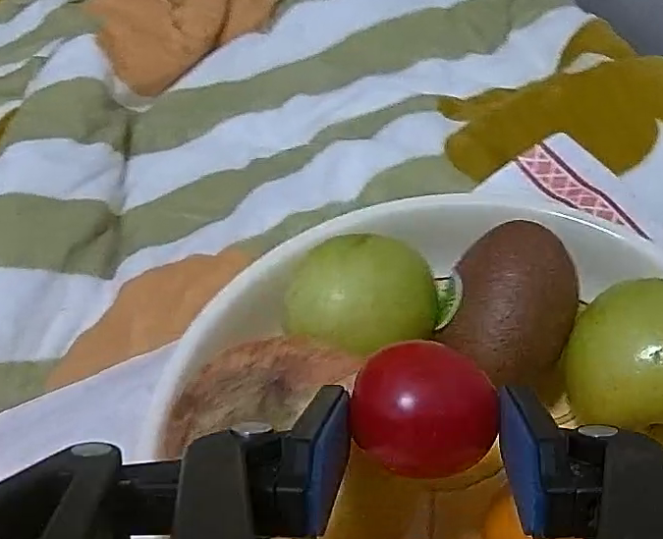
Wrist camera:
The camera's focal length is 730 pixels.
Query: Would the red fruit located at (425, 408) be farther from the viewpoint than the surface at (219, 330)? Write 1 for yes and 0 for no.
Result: 0
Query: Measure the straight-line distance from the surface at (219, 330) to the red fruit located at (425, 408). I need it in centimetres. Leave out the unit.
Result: 12.0
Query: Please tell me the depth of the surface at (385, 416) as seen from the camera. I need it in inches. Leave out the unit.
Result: 5.7
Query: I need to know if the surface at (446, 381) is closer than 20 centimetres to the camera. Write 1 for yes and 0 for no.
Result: 1
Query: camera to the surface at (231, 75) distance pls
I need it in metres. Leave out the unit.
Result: 0.721
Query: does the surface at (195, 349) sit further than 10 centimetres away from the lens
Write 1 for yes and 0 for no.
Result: 1
